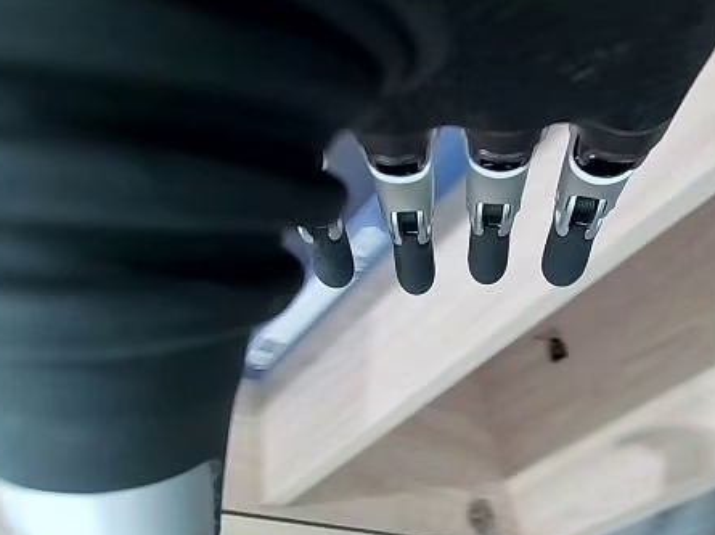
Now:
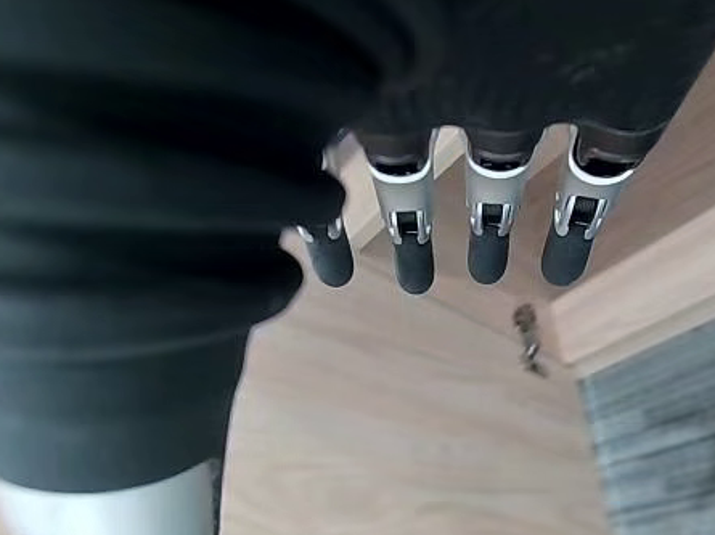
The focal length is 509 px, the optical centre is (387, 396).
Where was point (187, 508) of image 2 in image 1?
on the gripper
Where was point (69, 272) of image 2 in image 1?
on the gripper
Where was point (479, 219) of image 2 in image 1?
on the gripper
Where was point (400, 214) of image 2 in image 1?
on the gripper
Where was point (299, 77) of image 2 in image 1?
on the gripper
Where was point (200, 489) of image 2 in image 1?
on the gripper
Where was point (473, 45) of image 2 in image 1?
on the gripper
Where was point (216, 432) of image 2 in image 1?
on the gripper
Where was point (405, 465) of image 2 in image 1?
out of view
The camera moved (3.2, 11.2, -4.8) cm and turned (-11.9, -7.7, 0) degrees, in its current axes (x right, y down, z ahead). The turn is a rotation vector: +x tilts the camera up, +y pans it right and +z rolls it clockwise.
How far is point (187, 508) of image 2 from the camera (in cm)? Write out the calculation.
Same point in image 1: it moves with the camera, so can't triangulate
Depth: about 7.5 cm
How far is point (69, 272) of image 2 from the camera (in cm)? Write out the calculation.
Same point in image 1: it moves with the camera, so can't triangulate
Depth: about 5.0 cm
